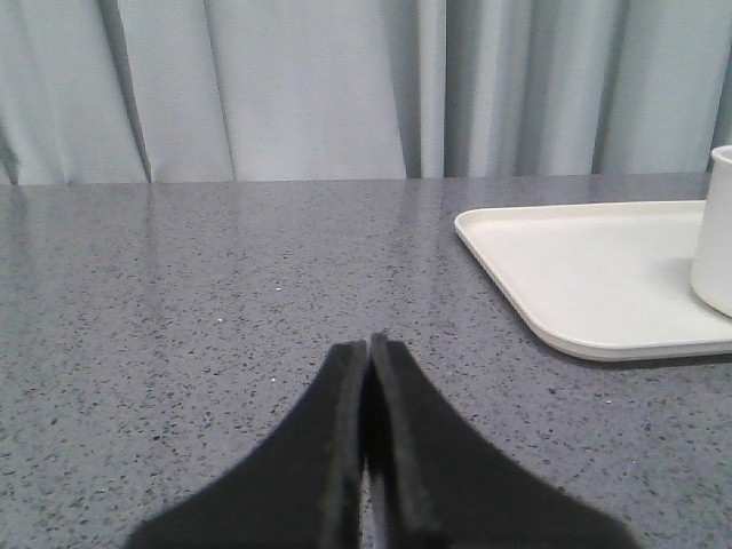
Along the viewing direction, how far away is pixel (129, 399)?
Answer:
Around 0.252m
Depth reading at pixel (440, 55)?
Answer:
Around 0.567m
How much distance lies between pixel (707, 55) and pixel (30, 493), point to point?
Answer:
Around 0.682m
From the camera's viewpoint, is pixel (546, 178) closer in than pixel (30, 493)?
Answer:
No
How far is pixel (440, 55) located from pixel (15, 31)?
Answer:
Around 0.405m
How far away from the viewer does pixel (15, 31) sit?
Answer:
Around 0.527m
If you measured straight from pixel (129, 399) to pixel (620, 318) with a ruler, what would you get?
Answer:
Around 0.260m
